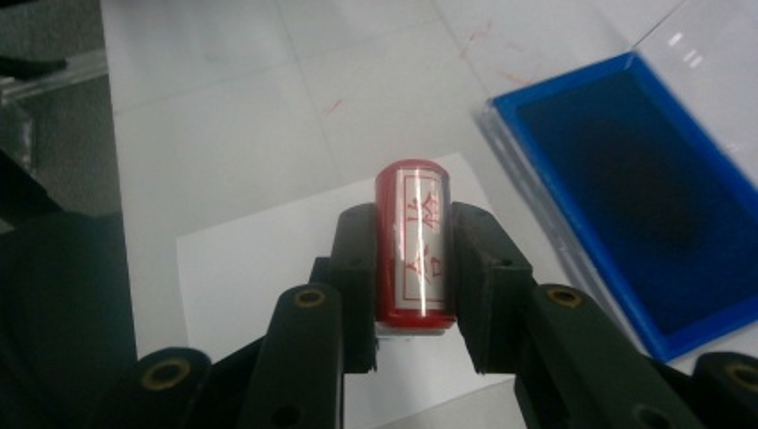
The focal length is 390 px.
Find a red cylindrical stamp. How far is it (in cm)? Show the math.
Position in the image: (413, 308)
Edge pixels: (413, 159), (415, 331)
Span in pixels = sqrt((415 - 413)^2 + (331 - 159)^2) = 172 px
Actual span ≈ 4.2 cm
Distance = focal length * actual span / span in pixels = 390 * 4.2 / 172 = 9.5 cm
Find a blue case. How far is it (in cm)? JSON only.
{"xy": [656, 201], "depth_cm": 17.0}
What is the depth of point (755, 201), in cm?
16.7
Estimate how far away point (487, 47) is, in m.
0.22
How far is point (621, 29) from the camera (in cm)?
22.7
